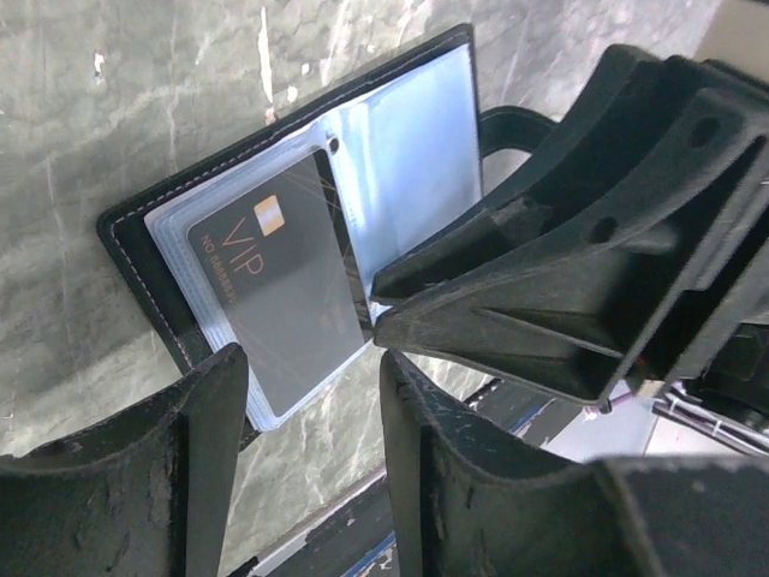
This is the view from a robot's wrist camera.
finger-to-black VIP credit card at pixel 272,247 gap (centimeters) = 3.8
